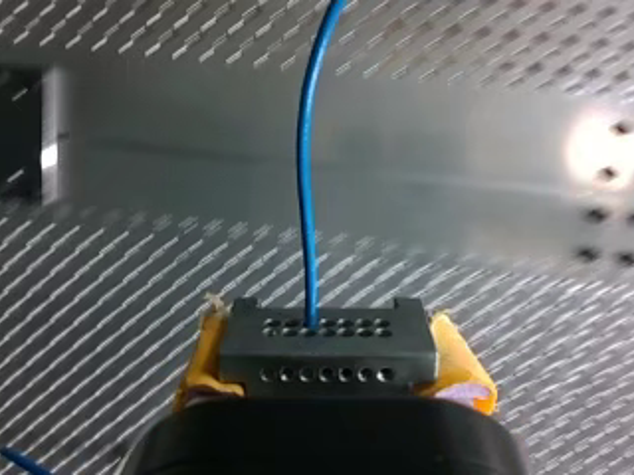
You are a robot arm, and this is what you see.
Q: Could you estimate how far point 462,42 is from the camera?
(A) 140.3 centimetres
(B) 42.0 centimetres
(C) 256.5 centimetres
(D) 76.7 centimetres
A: (B)
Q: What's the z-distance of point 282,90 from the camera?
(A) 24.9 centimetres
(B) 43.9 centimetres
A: (B)
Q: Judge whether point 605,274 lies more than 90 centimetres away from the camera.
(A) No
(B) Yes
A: (A)
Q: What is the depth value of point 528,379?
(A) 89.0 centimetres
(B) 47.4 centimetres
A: (B)
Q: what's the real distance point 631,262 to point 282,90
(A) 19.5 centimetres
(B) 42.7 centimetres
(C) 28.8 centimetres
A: (C)
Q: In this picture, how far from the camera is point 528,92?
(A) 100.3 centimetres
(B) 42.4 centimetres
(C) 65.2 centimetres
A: (B)
